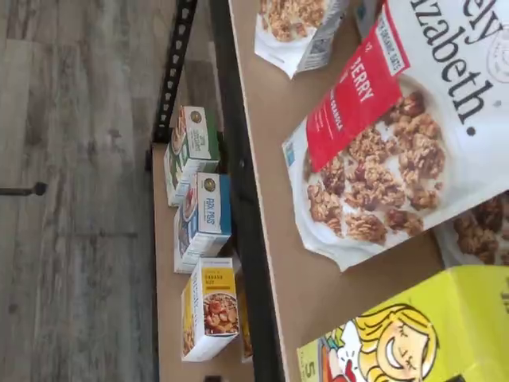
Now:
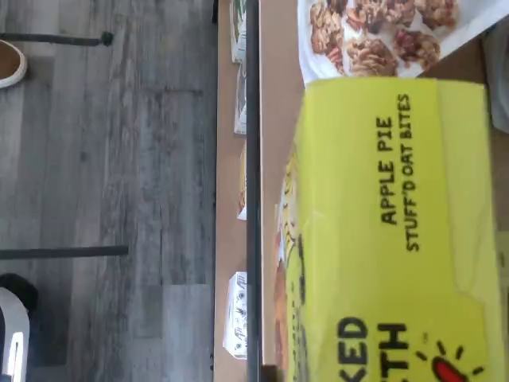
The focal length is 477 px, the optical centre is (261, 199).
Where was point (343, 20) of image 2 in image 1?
[341, 200]
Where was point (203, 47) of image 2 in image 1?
[137, 193]
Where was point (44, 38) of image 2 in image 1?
out of view
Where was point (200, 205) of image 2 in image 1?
[139, 350]
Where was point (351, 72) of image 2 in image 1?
[348, 236]
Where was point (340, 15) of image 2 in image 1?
[339, 196]
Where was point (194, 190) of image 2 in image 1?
[132, 335]
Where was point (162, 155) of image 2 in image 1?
[98, 300]
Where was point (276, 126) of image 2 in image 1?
[285, 279]
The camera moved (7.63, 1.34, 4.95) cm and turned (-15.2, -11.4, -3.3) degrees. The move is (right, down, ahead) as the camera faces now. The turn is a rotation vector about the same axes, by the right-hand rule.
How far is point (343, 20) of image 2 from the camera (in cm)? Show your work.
In image 1: (341, 200)
Lens distortion: small
Corrected for the turn = (341, 200) rotated by (15.2, 11.4, 3.3) degrees = (452, 74)
Disparity in x = 452 - 343 = 109 px
Pixels from centre = 452 - 261 = 191 px
Depth = (focal length * move right - pixels from centre * move ahead) / disparity = (477 * 7.63 - 191 * 4.95) / 109 = (3639.51 - 945.45) / 109 = 2694.06 / 109 = 24.7 cm
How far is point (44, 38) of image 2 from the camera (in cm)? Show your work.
In image 1: out of view, so can't triangulate
Depth by eye ≈ 106.0 cm
